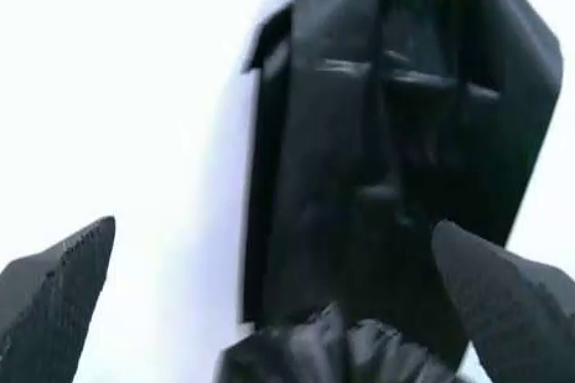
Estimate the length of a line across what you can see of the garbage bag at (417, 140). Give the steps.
Real size ≈ 27.9 cm
Edge pixels: (256, 106), (533, 165)
Size in the image = √((533 - 256)² + (165 - 106)²) = 283 px
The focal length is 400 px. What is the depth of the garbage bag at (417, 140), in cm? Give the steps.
Distance from the camera = focal length · real size / size in the image = 400 · 27.9 / 283 = 39.4 cm
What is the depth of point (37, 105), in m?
0.43
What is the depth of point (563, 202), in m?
0.54
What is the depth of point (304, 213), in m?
0.43
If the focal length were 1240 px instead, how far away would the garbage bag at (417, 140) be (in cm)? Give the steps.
Distance from the camera = focal length · real size / size in the image = 1240 · 27.9 / 283 = 122.2 cm
